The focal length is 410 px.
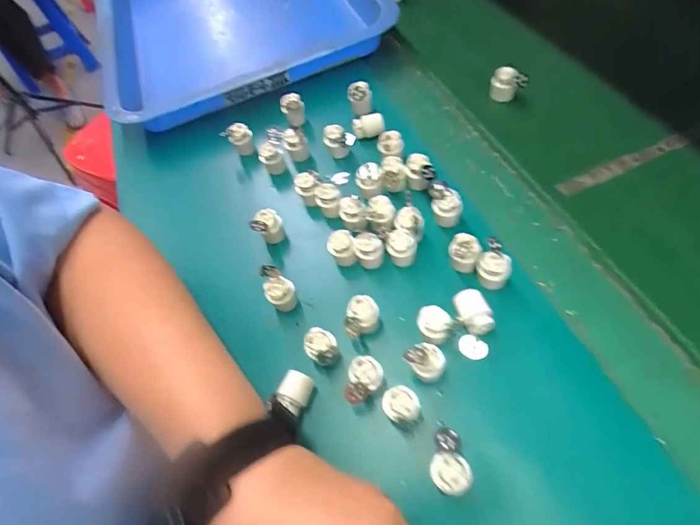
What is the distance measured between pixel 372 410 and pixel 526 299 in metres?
0.138

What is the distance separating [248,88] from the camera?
18.06 inches

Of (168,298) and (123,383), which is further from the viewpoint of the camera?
(168,298)

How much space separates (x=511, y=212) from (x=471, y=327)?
11.8cm

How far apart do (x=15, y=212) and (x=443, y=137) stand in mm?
339

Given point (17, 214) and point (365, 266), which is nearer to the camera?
point (17, 214)

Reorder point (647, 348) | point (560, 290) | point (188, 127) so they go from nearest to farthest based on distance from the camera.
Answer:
point (647, 348) < point (560, 290) < point (188, 127)

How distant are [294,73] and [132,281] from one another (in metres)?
0.317

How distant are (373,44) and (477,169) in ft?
0.723

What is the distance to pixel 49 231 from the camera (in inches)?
9.84

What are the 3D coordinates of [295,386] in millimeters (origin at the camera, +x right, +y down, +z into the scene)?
(-37, 84, 279)

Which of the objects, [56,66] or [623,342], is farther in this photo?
[56,66]

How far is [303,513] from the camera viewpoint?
187 millimetres

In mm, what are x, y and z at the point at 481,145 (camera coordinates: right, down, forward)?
(121, -108, 380)

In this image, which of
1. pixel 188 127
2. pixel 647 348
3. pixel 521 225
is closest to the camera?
pixel 647 348

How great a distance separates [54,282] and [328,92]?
1.175 ft

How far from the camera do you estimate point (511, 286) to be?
12.06 inches

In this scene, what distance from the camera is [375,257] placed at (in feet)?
1.045

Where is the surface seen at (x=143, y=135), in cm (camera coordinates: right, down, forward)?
(-23.9, -14.6, 47.6)

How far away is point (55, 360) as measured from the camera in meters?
0.232

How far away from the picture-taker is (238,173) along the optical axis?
43.9 centimetres

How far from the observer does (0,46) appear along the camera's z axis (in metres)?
1.804
